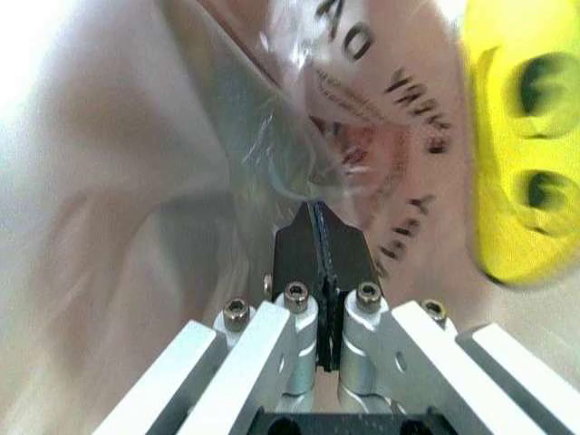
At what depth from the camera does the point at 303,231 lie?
0.116 metres

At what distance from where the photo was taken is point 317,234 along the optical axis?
0.377ft
